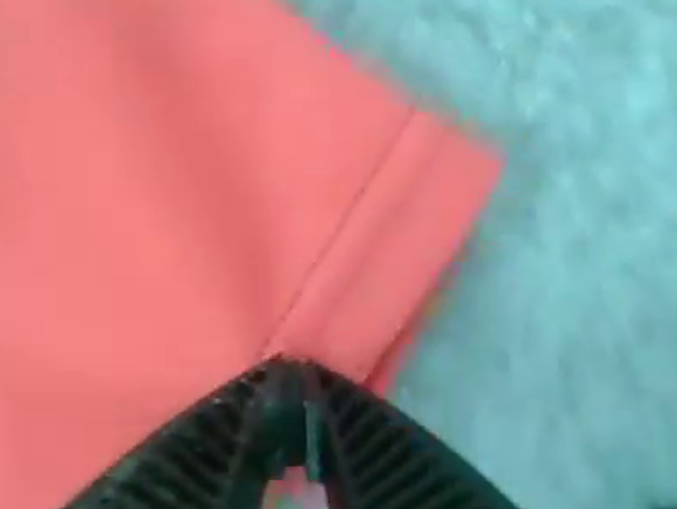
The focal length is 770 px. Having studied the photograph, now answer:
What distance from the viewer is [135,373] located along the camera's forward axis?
149mm

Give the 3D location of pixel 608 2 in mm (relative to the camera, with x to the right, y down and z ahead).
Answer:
(50, -47, 146)

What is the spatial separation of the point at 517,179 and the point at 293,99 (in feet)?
0.15

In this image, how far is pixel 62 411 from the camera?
150mm

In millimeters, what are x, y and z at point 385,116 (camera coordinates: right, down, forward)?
(9, -25, 143)

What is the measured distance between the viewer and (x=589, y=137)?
0.498 feet

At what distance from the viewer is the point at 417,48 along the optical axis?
0.476 ft

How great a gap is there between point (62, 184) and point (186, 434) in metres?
0.06

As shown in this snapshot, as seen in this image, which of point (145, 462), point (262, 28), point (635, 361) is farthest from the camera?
point (635, 361)

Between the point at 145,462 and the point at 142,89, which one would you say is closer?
the point at 145,462

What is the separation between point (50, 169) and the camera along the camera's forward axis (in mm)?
143

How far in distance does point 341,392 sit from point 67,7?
8.1cm

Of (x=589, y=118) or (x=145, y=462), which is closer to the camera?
(x=145, y=462)

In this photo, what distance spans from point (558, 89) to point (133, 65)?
0.259ft

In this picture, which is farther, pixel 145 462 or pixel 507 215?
pixel 507 215

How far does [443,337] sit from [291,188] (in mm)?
45

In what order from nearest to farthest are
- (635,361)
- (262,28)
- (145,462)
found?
(145,462) < (262,28) < (635,361)

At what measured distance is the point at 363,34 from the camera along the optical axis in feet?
0.47

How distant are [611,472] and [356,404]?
0.262 feet

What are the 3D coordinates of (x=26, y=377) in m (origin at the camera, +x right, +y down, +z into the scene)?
(-0.060, 0.024, 0.149)

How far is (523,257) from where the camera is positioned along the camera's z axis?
0.16 metres

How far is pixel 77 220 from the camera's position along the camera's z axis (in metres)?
0.14

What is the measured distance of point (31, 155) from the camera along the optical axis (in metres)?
0.14
